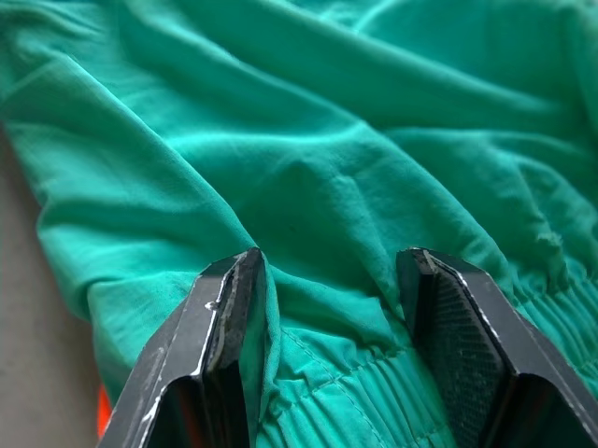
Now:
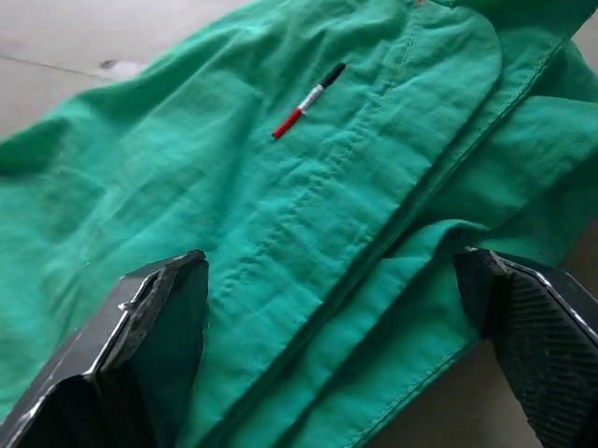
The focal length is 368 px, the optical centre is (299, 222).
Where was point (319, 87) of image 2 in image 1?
out of view
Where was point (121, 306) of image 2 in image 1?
on the gripper
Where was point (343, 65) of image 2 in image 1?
out of view
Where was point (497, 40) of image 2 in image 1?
out of view
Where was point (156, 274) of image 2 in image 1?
on the gripper
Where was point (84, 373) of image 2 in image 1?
on the gripper
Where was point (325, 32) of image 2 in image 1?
out of view
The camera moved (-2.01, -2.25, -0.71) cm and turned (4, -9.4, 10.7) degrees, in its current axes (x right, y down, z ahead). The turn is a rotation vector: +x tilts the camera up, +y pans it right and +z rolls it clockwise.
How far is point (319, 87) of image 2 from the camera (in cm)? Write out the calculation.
Match in image 1: out of view, so can't triangulate
Depth ≈ 13.1 cm
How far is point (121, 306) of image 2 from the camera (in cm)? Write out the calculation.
Match in image 1: it moves with the camera, so can't triangulate
Depth ≈ 6.8 cm
